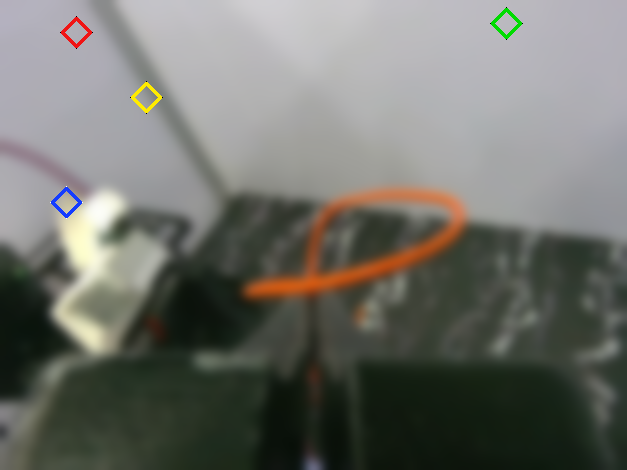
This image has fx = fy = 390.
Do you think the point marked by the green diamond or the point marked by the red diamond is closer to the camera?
The point marked by the green diamond.
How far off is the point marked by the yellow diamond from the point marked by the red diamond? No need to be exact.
170 mm.
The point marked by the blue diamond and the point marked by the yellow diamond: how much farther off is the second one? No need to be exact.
198 mm.
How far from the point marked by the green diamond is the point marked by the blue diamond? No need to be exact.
720 mm.
